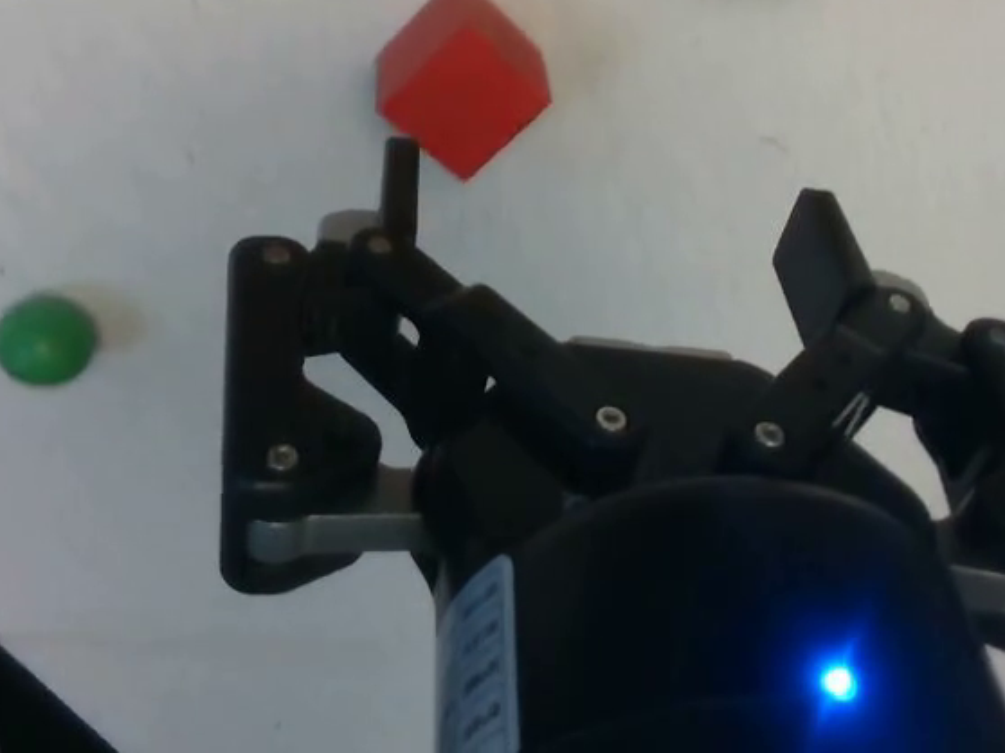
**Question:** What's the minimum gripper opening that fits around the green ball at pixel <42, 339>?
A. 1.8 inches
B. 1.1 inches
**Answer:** A

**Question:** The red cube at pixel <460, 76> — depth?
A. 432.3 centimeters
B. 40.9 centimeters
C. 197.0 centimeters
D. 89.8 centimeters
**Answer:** B

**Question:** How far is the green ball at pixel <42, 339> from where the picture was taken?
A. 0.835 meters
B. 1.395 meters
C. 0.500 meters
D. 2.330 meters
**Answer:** C

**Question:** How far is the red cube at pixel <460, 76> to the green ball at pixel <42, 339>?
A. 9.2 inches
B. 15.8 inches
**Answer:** A

